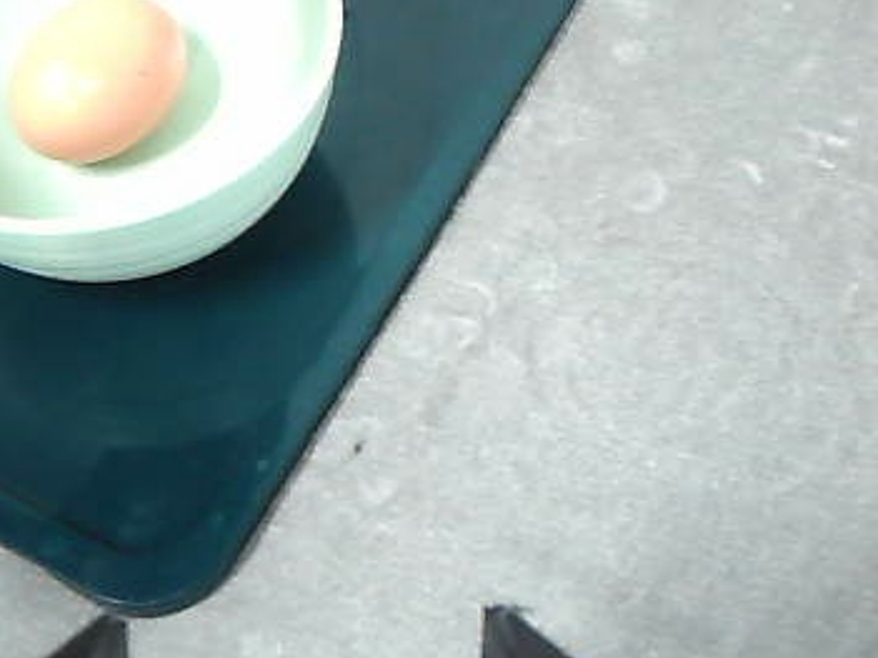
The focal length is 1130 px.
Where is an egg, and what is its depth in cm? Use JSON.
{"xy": [96, 78], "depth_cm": 31.5}
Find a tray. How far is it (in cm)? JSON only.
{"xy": [113, 429], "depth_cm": 30.8}
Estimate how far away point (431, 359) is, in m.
0.31
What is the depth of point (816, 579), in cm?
27.4
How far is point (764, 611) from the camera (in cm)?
27.2
